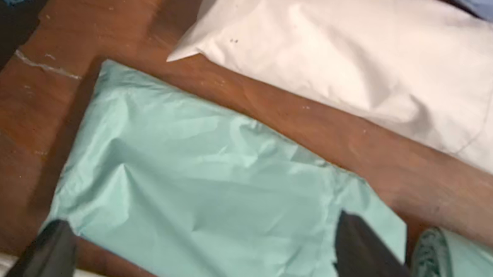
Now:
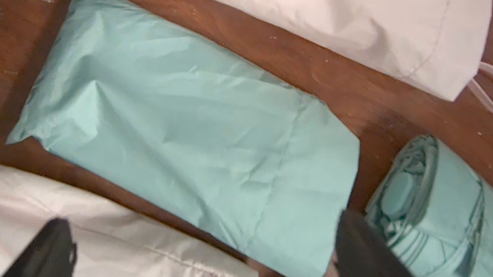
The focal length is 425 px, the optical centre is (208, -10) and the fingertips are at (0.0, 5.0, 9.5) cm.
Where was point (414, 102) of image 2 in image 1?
[465, 175]
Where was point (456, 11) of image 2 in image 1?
out of view
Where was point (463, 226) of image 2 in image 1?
out of view
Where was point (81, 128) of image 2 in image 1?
[111, 212]
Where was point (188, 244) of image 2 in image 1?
out of view
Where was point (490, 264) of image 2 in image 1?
out of view
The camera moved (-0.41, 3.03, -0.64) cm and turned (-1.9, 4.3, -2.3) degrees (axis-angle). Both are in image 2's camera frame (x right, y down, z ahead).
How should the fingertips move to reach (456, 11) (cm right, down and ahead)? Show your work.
In image 1: out of view, so can't triangulate
Depth: about 22.6 cm
Right of the camera = (x - centre x) * depth / focal length = (456 - 208) * 22.6 / 425 = 13.2 cm
Down from the camera = (y - centre y) * depth / focal length = (11 - (-10)) * 22.6 / 425 = 1.1 cm
From the fingertips = (right, down, depth) - fingertips = (13.2, 1.1, 22.6) - (0.0, 5.0, 9.5) = (13.2, -3.9, 13.1) cm
Would the fingertips close on that exact spot? no
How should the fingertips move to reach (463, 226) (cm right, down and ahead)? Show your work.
In image 1: out of view, so can't triangulate
Depth: about 20.5 cm
Right of the camera: about 12.3 cm
Down from the camera: about 10.7 cm
From the fingertips = (right, down, depth) - fingertips = (12.3, 10.7, 20.5) - (0.0, 5.0, 9.5) = (12.3, 5.7, 11.0) cm
Would the fingertips close on that exact spot? no
